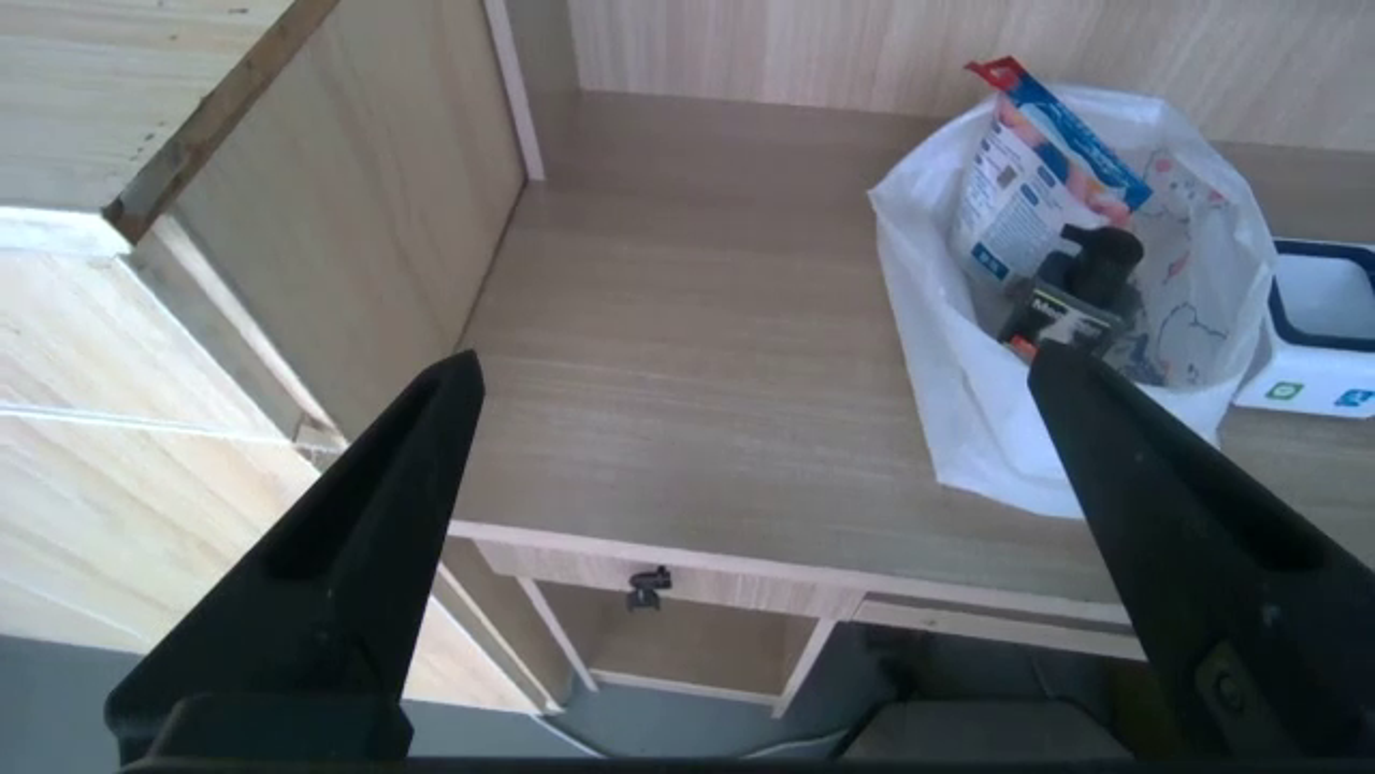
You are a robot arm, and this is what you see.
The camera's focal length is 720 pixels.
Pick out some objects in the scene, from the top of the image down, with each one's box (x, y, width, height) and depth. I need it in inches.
1. wooden cabinet: [0, 0, 1375, 712]; 11.6 in
2. blue and white packet: [947, 58, 205, 234]; 19.3 in
3. white plastic bag: [870, 86, 406, 432]; 17.8 in
4. black bottle: [999, 226, 144, 135]; 17.0 in
5. white box: [1233, 241, 142, 178]; 18.2 in

